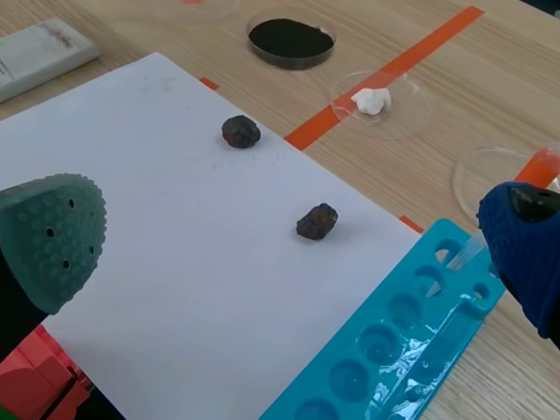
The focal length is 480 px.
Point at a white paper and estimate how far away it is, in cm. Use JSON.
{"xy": [206, 306], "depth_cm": 30.4}
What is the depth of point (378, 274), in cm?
33.4
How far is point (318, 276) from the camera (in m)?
0.327
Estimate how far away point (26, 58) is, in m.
0.410
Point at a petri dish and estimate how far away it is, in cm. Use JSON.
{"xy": [403, 116], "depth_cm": 43.9}
